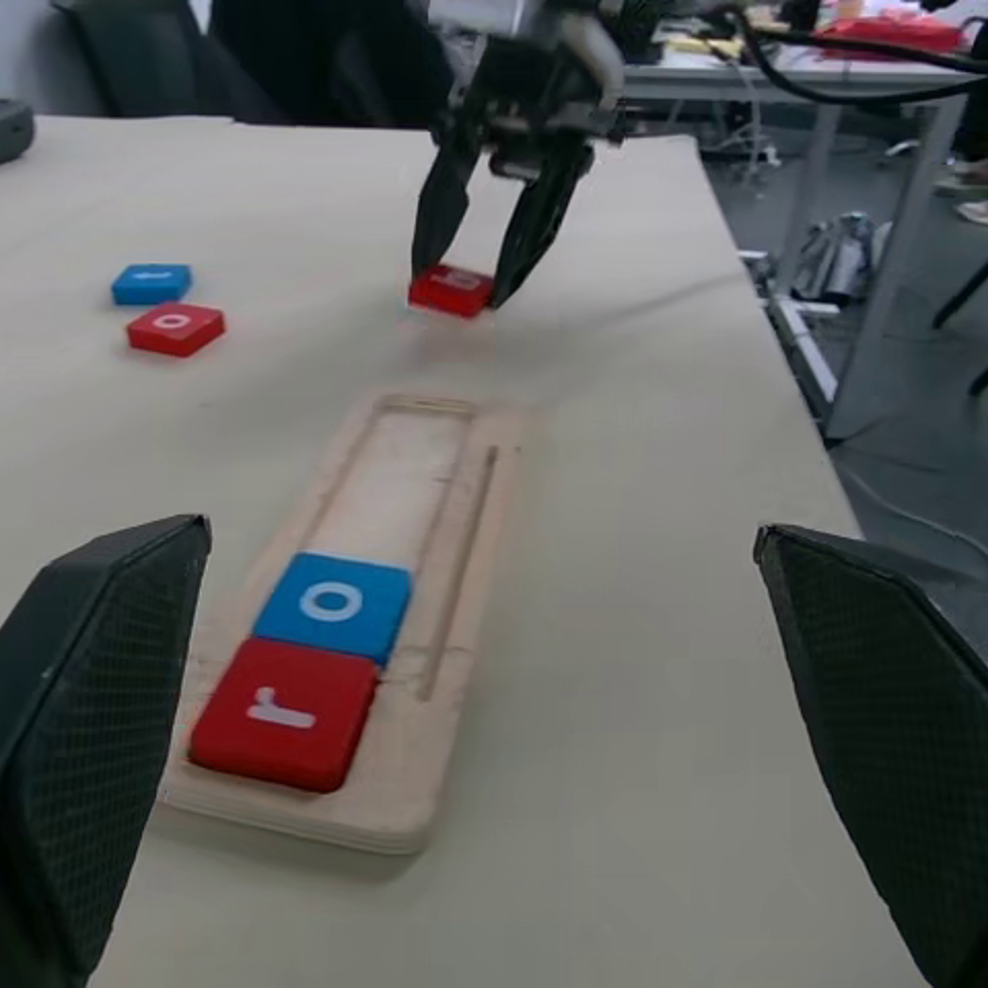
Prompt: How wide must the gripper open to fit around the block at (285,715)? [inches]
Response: About 1.3 inches across.

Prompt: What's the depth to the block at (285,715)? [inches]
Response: I'd estimate 6.7 inches.

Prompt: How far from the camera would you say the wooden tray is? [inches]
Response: Looks like 10.1 inches.

